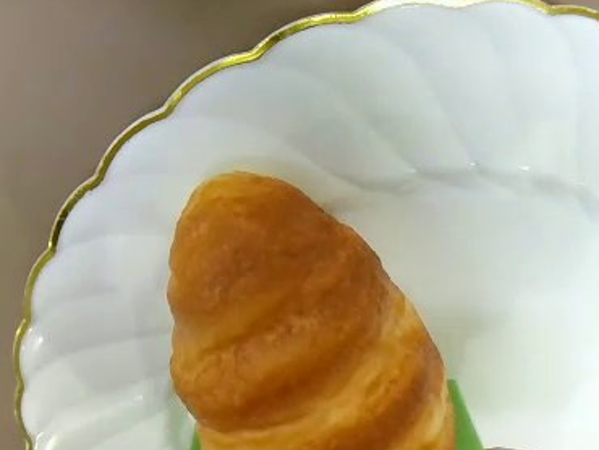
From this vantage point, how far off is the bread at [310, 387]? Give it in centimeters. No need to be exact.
10 cm.

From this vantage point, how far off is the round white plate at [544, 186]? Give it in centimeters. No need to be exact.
12 cm.

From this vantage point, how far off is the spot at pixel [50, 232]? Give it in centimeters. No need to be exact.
12 cm.

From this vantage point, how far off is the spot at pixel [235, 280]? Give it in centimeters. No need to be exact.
10 cm.

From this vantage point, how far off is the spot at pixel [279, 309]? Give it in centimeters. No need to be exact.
10 cm.

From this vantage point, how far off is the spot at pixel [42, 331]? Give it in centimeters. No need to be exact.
13 cm.

